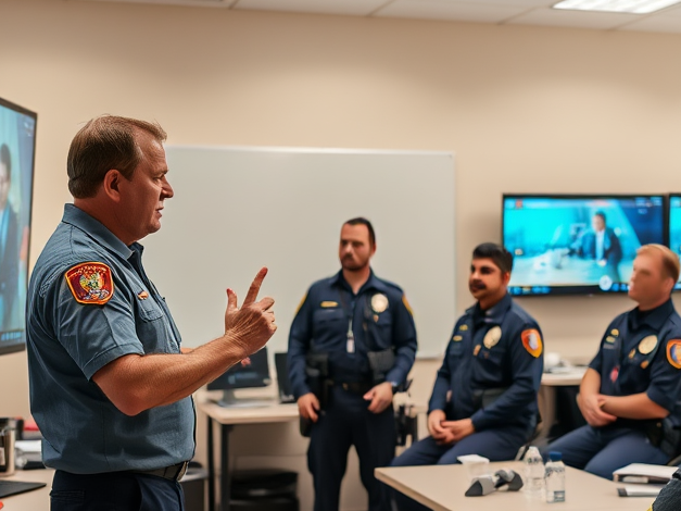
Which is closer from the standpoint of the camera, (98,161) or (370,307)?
(98,161)

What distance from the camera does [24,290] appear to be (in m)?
4.03

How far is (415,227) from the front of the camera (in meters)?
6.16

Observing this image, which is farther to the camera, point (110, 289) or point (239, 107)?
point (239, 107)

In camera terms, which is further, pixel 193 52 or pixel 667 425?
pixel 193 52

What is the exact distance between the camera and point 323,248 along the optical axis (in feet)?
19.7

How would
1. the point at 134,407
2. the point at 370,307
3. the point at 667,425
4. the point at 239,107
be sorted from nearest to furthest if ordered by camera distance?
the point at 134,407 → the point at 667,425 → the point at 370,307 → the point at 239,107

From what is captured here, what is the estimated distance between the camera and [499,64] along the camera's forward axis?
6.37 metres

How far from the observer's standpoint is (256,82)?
596cm

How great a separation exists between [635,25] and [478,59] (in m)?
1.05

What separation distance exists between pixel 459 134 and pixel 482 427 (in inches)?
91.8

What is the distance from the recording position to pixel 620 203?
645 centimetres

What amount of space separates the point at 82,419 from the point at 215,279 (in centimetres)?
371

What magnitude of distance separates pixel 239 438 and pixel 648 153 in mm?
3208

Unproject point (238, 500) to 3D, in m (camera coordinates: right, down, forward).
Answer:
(-0.52, 1.26, 5.27)

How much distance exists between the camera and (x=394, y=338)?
5.07 metres

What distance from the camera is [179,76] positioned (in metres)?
5.85

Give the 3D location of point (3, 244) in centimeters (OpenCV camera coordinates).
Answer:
(-121, -4, 374)

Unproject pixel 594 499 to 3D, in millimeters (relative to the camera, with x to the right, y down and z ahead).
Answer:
(757, 726, 3014)

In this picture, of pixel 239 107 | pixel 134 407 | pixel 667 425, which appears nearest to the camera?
pixel 134 407

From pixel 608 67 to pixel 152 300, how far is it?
4971 millimetres

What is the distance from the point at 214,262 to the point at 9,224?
2110 mm

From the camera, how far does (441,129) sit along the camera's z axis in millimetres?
6257
